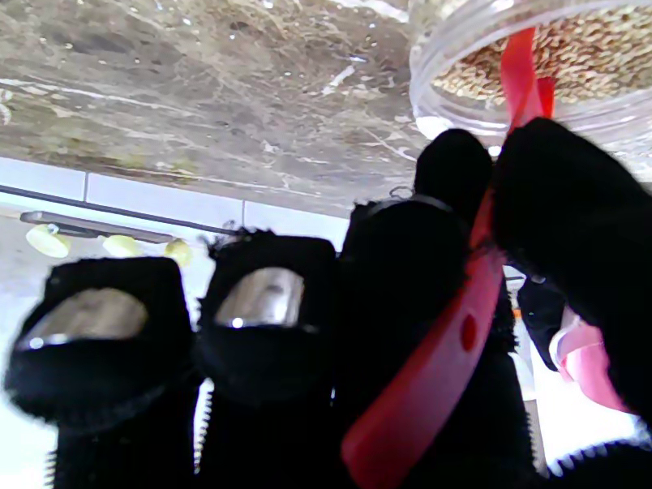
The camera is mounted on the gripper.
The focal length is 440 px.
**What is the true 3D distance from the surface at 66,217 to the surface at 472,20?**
0.604 m

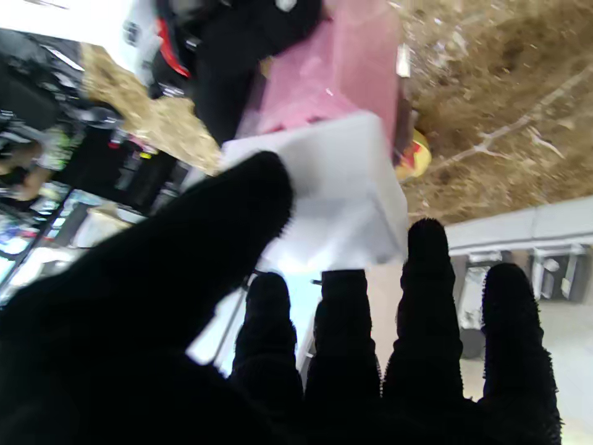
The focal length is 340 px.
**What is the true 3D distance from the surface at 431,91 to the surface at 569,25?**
0.143 m

